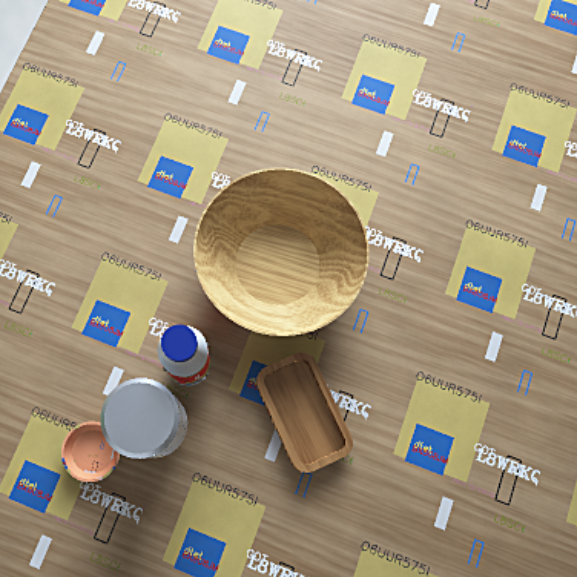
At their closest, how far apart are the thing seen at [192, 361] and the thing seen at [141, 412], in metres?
0.014
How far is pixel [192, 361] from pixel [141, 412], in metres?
0.060
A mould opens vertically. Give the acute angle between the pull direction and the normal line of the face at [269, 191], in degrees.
53
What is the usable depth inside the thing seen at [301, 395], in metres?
0.011
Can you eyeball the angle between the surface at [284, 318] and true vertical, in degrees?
41
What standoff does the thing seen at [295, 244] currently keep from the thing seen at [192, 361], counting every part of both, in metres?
0.032
